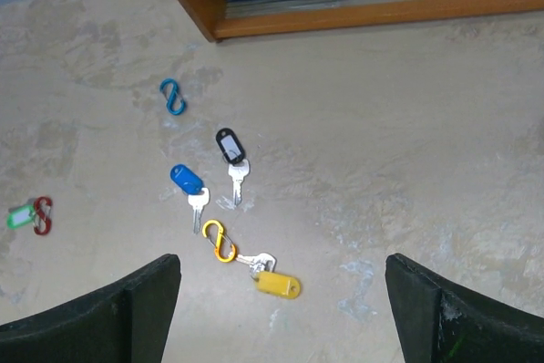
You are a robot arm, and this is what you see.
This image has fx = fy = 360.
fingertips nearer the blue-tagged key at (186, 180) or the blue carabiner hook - The blue-tagged key
